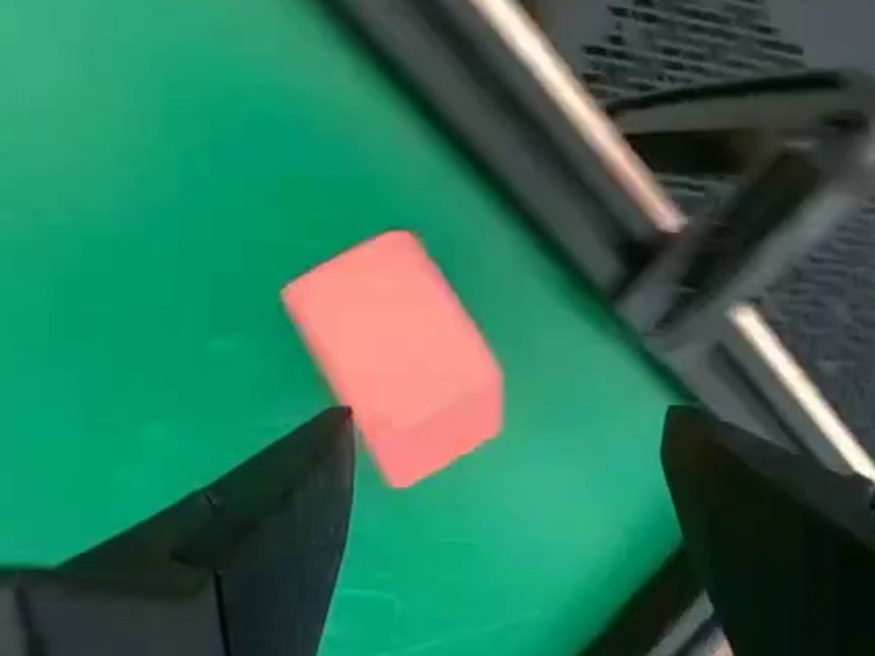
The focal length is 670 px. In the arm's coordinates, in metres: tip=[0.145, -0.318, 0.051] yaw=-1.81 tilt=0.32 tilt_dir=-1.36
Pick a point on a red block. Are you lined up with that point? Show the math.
Red block: pixel (395, 358)
Where the gripper would land: (461, 383)
Error right in the picture ≈ -0.012 m
Error up in the picture ≈ 0.005 m
Picture right, in the arm's axes = (cos(yaw), sin(yaw)) = (cos(-1.81), sin(-1.81)) = (-0.237, -0.972)
Picture up, in the arm's axes = (-sin(yaw), cos(yaw)) = (0.972, -0.237)
Move = error right × picture right + error up × picture up = -0.012 × (-0.237, -0.972) + 0.005 × (0.972, -0.237) = (0.008, 0.010) m
Goal = tip + move = (0.145, -0.318) + (0.008, 0.010) = (0.153, -0.308) m
Distance to move = √(0.008² + 0.010²) = 0.013 m
Lined up (within 0.02 m)? 0.013 < 0.02, so yes
